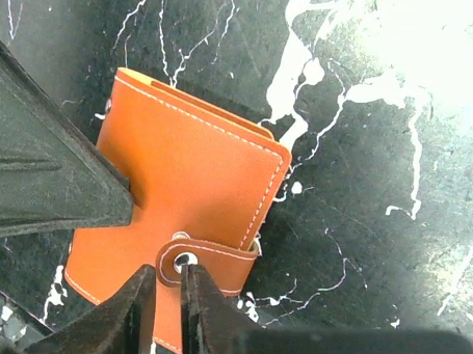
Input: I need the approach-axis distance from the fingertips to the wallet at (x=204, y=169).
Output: 3.2 cm
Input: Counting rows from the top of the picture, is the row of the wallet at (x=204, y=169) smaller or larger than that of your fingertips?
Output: smaller
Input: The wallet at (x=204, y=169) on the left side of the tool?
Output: no
